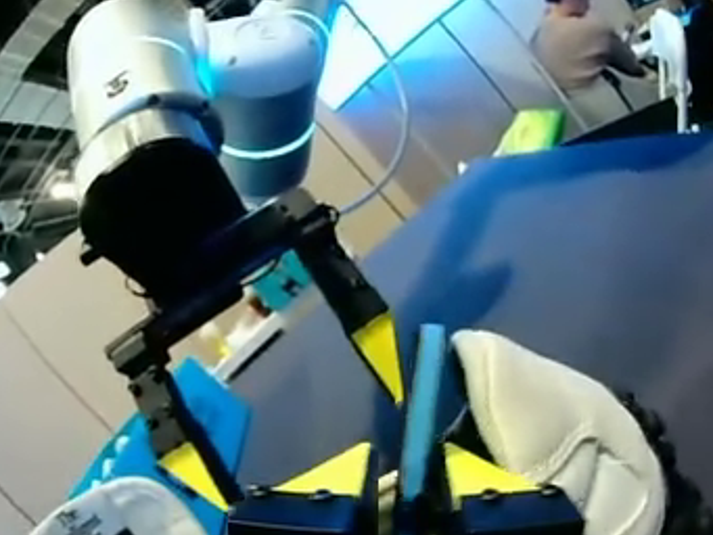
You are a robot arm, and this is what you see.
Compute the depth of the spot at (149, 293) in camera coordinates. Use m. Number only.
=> 0.206
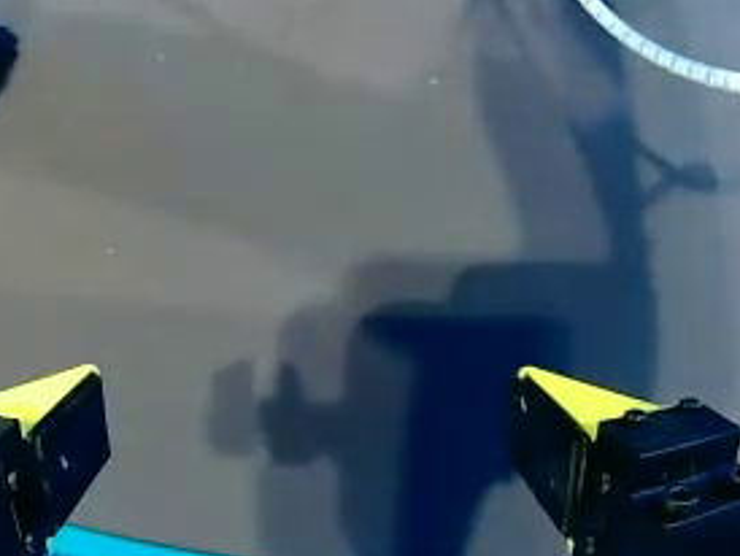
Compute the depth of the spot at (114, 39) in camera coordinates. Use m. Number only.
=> 0.335
